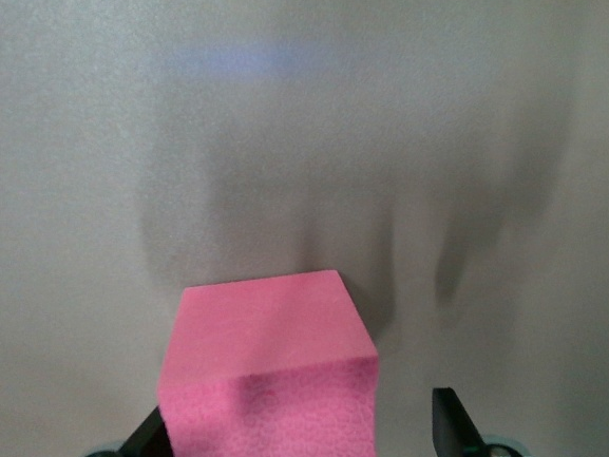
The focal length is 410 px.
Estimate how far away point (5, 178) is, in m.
0.140
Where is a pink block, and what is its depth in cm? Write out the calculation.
Position in the image: (266, 391)
Opposite edges: (158, 385), (376, 383)
Apparent size = √((376 − 158)² + (385 − 383)²) = 218 px
True size ≈ 5.8 cm
Distance = focal length × true size ÷ apparent size = 410 × 5.8 ÷ 218 = 10.9 cm
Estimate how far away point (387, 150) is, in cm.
15.8
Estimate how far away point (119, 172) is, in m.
0.145
